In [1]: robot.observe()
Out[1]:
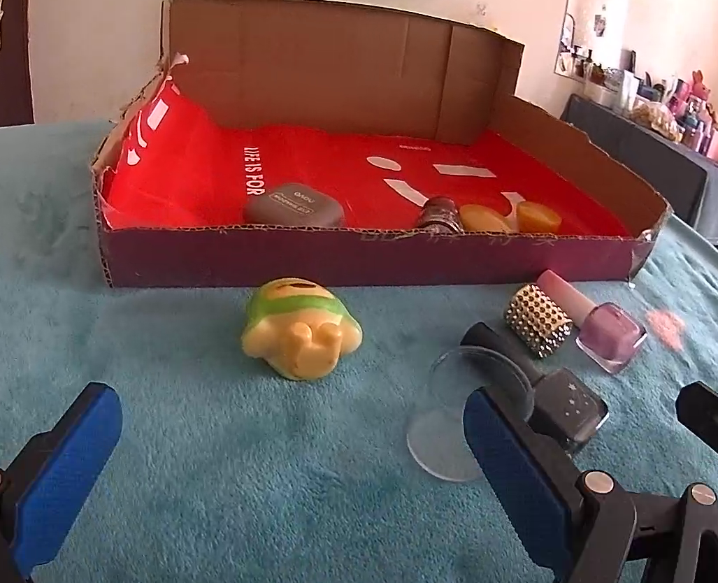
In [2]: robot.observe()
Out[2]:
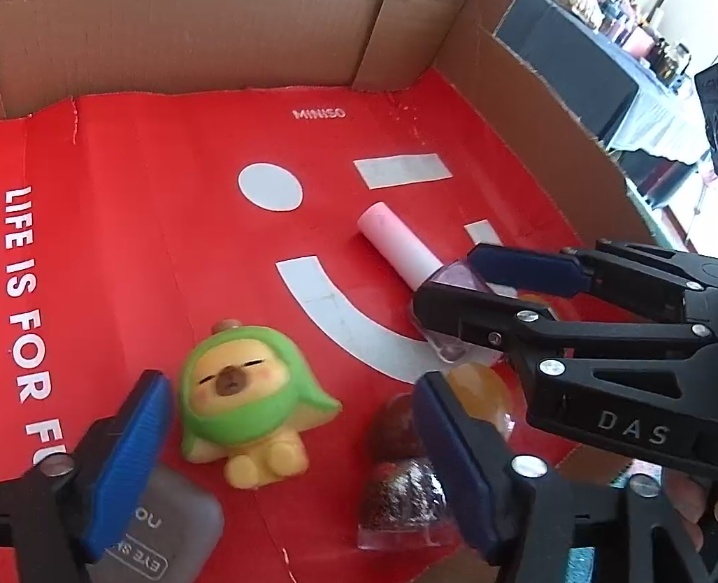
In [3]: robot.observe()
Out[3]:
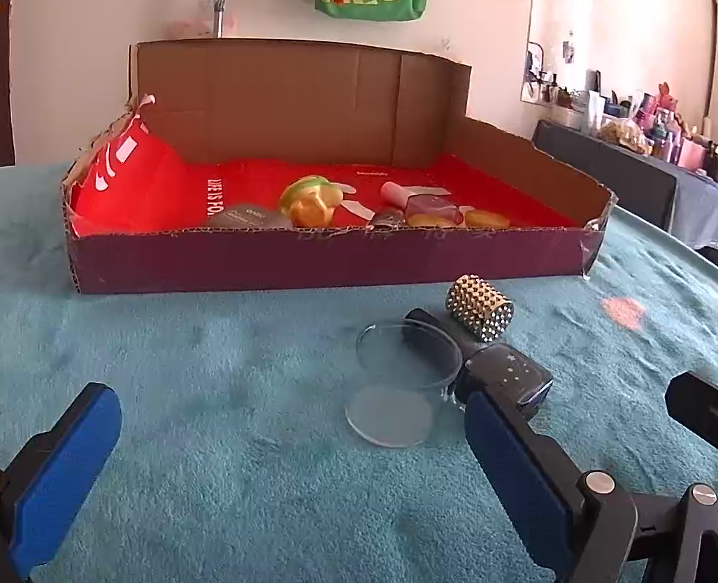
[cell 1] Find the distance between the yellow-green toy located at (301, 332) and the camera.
151 mm

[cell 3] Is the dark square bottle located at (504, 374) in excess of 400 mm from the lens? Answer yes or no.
No

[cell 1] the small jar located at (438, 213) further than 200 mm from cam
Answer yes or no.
Yes

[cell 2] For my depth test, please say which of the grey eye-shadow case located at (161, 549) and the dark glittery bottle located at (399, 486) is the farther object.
The dark glittery bottle

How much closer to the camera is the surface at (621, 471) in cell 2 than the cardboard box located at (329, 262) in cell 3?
88 mm

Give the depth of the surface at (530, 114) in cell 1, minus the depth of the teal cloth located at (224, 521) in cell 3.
274 mm

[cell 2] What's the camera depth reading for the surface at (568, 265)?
169 mm

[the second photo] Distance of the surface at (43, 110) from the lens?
162 mm

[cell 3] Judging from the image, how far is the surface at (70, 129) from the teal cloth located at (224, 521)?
1411 mm

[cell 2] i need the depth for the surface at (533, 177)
246 mm

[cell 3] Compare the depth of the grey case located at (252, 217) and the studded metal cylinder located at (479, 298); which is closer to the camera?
The studded metal cylinder

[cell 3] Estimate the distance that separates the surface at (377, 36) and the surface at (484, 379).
1292 mm

